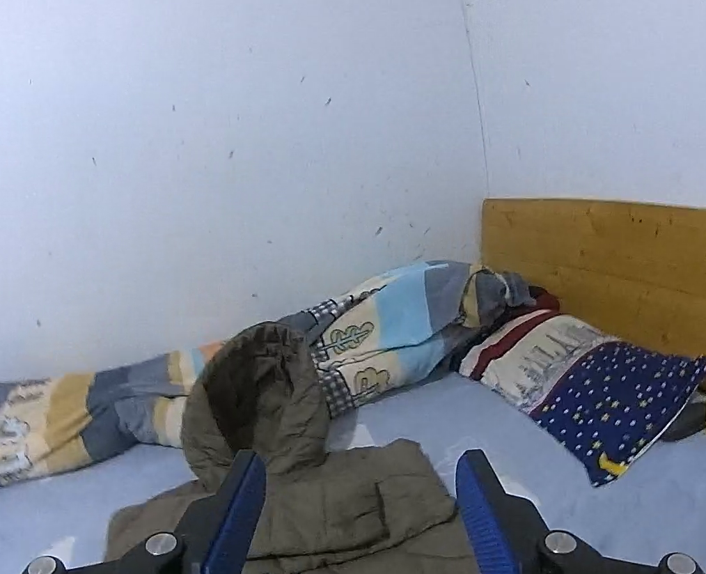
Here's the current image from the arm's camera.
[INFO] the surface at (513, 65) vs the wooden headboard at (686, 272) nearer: the wooden headboard at (686, 272)
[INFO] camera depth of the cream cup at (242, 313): no cream cup in this image
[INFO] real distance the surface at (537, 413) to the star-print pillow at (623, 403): 19 cm
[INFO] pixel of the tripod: not in this picture
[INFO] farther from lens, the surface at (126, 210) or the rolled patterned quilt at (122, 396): the surface at (126, 210)
